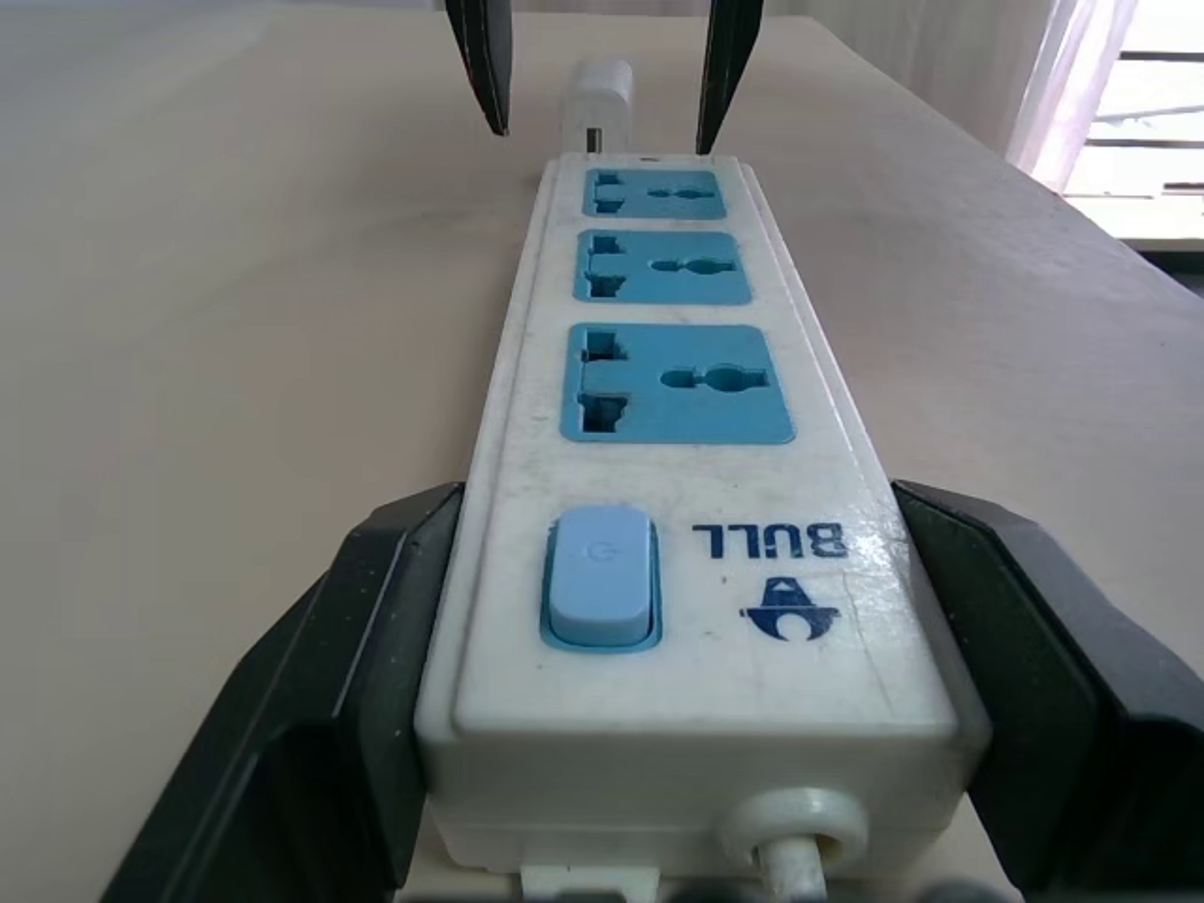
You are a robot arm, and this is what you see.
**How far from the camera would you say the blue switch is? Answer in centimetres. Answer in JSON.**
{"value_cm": 8.0}

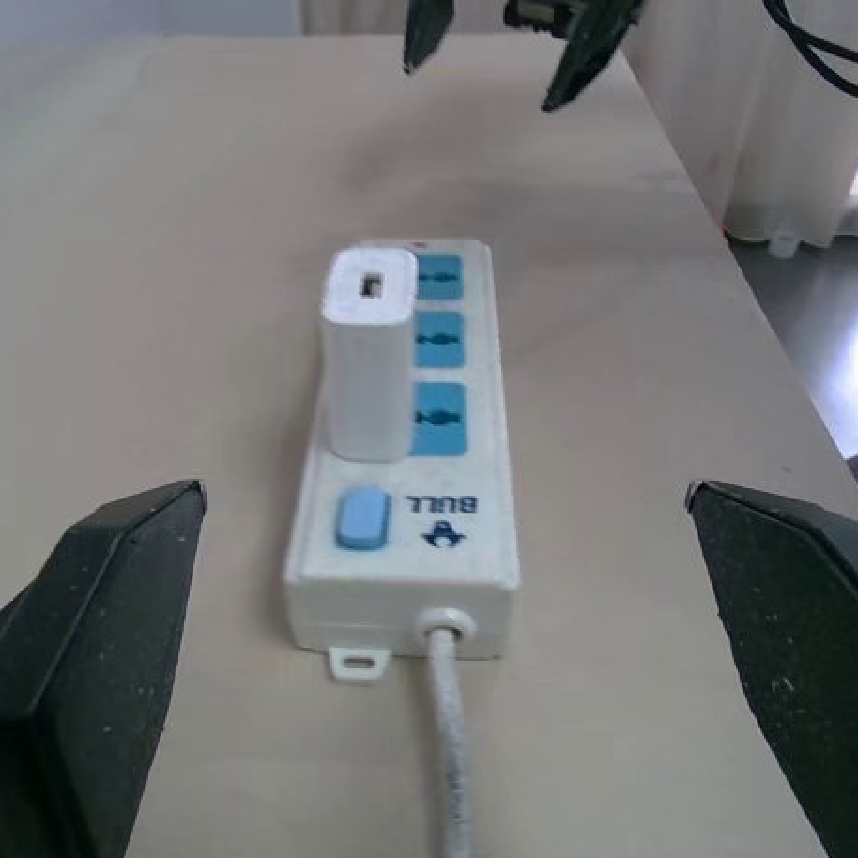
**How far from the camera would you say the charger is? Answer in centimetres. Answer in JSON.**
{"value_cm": 17.9}

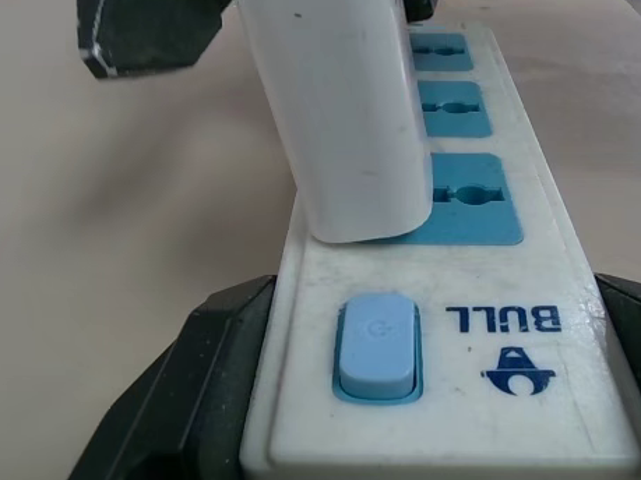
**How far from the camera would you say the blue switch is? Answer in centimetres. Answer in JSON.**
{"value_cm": 8.0}

